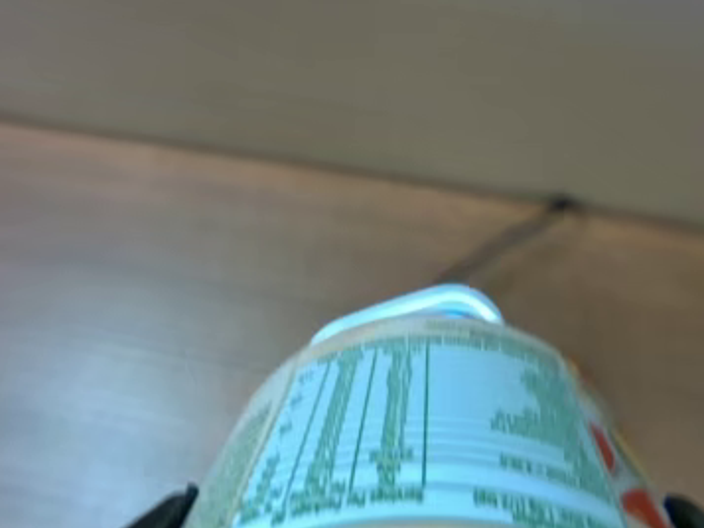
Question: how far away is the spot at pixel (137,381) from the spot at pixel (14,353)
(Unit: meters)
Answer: 0.079 m

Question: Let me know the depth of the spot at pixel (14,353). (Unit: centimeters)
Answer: 39.3 cm

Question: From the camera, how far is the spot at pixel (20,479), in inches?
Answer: 14.0 in

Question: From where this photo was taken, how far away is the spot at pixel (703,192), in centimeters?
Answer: 32.3 cm

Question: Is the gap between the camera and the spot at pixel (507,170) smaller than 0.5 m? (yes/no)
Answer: yes

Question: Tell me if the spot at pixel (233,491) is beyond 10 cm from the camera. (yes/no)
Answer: no

